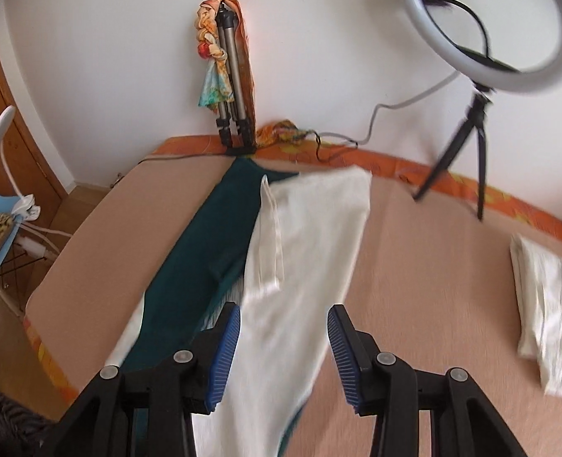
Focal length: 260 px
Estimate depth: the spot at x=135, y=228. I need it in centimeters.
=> approximately 38.5 centimeters
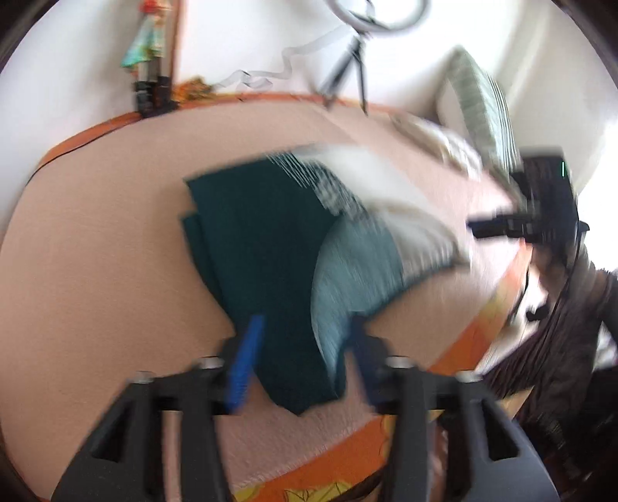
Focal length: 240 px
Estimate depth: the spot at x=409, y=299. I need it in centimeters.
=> approximately 18.0 centimeters
